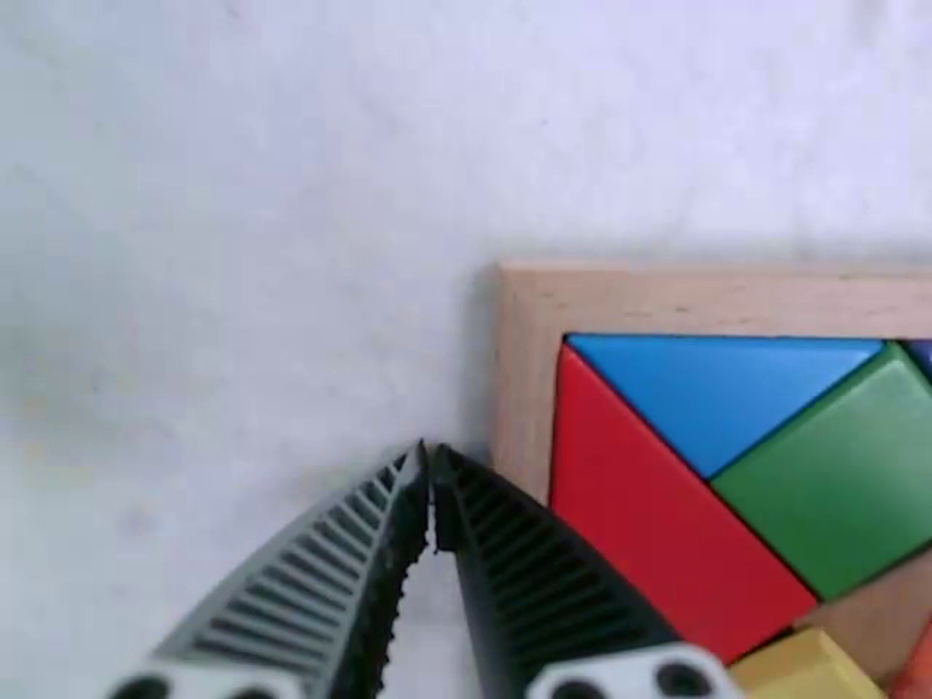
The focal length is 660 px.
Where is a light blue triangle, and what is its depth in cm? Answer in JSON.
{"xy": [714, 393], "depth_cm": 10.0}
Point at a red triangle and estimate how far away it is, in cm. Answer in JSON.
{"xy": [626, 491], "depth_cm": 10.6}
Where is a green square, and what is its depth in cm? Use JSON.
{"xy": [833, 491], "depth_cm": 10.4}
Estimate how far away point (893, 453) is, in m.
0.101
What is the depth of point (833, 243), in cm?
10.2
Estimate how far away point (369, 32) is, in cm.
9.0
